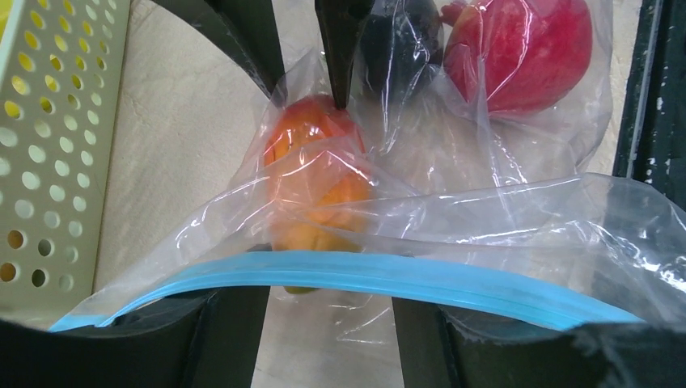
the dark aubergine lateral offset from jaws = 4.2 cm to the right.
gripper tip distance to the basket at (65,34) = 20.7 cm.
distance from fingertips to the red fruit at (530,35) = 14.1 cm.
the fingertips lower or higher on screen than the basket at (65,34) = Lower.
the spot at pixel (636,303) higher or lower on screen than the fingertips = Lower.
